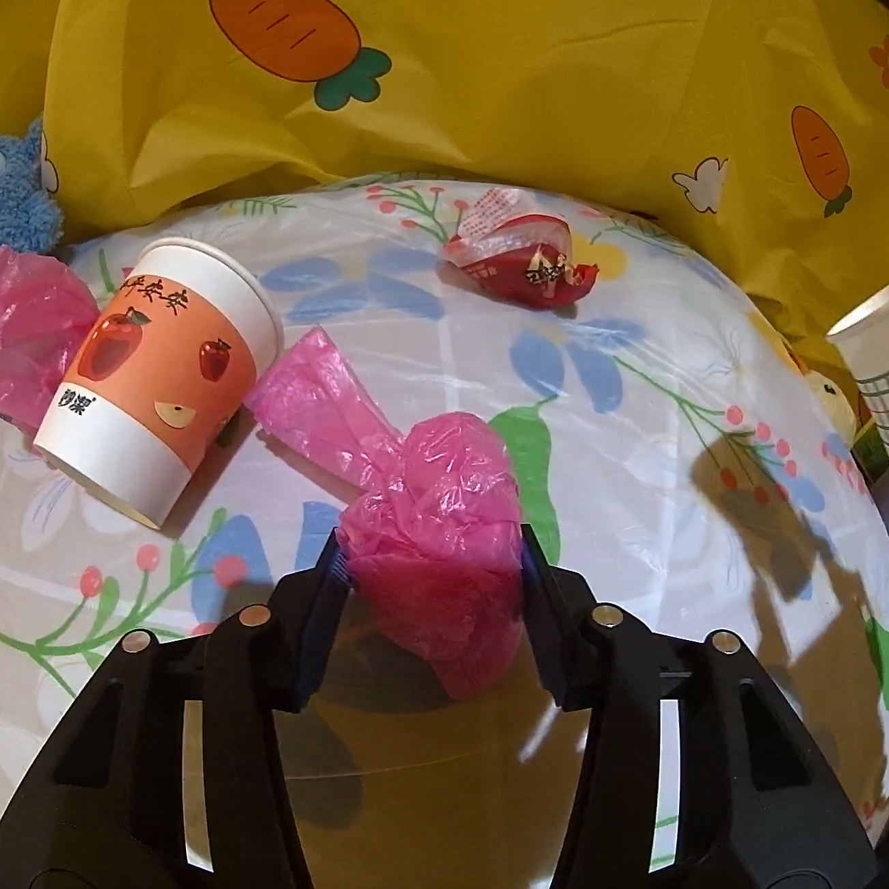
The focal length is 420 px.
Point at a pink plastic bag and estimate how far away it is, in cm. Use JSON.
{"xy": [431, 535], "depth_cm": 8.9}
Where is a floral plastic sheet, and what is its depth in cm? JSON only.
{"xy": [682, 467], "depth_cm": 16.8}
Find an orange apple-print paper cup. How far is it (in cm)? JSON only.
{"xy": [188, 332], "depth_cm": 10.5}
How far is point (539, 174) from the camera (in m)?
0.282
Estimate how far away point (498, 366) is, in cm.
19.1
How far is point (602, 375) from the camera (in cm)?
19.8
